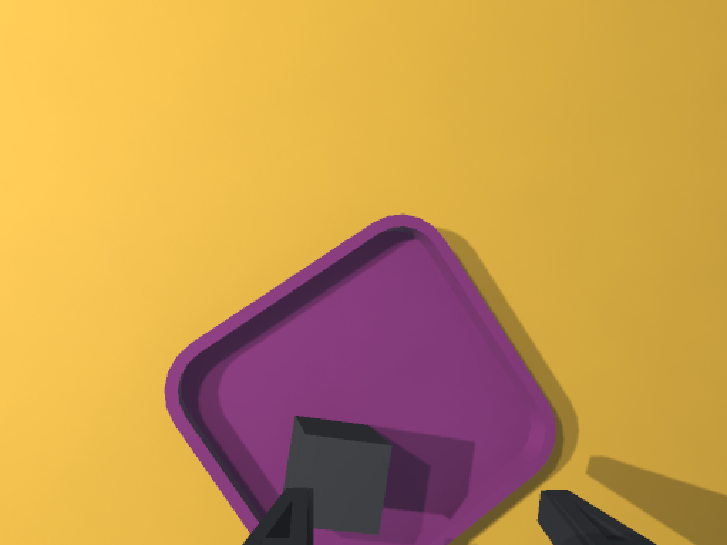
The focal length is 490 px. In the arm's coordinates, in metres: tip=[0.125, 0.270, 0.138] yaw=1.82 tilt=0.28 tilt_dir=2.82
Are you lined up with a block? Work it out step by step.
Block: pixel (340, 473)
Where the gripper would land: (337, 413)
Gap right in the image: about -0.005 m
Gap up in the image: about -0.013 m
Image right, in the arm's axes = (cos(yaw), sin(yaw)) = (cos(1.82), sin(1.82)) = (-0.247, 0.969)
Image up, in the arm's axes = (-sin(yaw), cos(yaw)) = (-0.969, -0.247)
Move = gap right * image right + gap up * image up = -0.005 * (-0.247, 0.969) + (-0.013) * (-0.969, -0.247) = (0.014, -0.002) m
Target = tip + move = (0.125, 0.270) + (0.014, -0.002) = (0.139, 0.268) m
Length of the move = sqrt(0.014^2 + (-0.002)^2) = 0.014 m
Lined up (within 0.02 m)? 0.014 < 0.02, so yes
